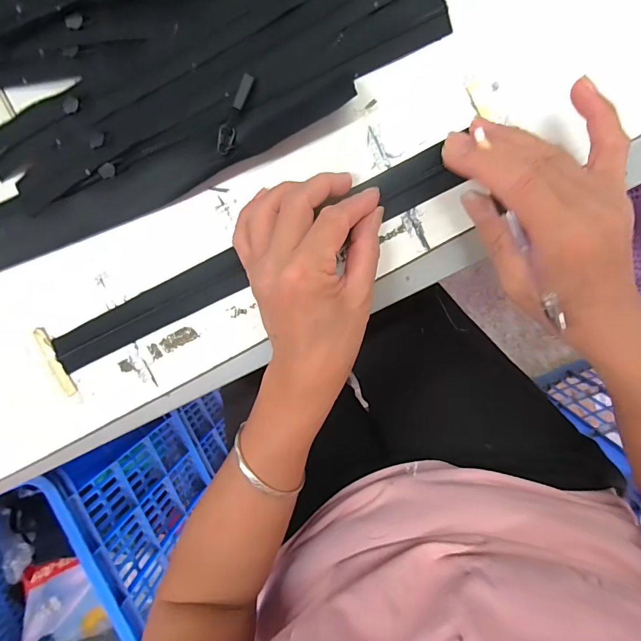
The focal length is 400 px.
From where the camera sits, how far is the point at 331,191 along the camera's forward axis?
0.253 m

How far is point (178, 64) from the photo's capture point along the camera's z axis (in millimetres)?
267

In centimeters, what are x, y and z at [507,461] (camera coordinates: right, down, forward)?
(16.4, 12.3, 35.5)

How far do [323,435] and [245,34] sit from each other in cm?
39.2

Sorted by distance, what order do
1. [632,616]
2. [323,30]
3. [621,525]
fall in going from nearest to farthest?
[632,616] → [323,30] → [621,525]

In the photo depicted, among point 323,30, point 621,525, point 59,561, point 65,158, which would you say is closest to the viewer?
point 323,30

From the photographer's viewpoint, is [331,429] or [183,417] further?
[183,417]

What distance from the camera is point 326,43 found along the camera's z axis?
255mm

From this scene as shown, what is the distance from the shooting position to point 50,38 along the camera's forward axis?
0.268 metres

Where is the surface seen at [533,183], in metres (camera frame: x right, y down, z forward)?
(0.109, -0.070, 0.201)

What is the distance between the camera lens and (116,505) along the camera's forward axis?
608 millimetres

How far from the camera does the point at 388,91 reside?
259 millimetres

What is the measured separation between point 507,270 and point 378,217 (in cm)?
8.6

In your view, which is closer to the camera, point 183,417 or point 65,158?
point 65,158

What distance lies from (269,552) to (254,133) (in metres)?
0.307

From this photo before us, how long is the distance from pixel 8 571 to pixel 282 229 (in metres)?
0.923

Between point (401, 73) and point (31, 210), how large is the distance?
0.286 m

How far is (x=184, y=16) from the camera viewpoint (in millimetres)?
260

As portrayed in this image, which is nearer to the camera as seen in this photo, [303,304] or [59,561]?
[303,304]

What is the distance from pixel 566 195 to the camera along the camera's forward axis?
0.203 meters

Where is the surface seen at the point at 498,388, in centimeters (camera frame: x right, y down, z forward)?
(17.3, 6.5, 39.1)

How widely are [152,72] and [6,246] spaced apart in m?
0.175

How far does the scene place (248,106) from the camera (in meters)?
0.265
